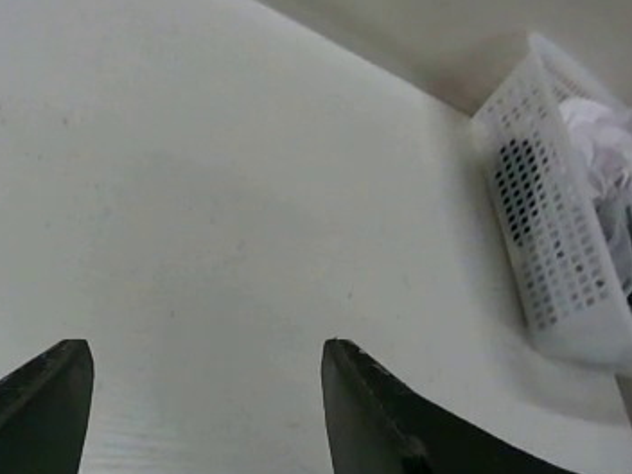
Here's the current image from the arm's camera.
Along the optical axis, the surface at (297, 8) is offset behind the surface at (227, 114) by 0.136 metres.
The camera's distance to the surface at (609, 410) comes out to 0.732 metres.
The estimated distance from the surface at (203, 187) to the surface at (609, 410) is 0.502 metres.
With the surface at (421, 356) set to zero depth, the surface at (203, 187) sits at -0.087 metres.
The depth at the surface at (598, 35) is 0.769 metres.
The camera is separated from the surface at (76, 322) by 0.347 metres.
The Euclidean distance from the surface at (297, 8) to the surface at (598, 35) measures 0.329 metres.
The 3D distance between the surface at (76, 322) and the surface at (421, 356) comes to 0.289 metres.
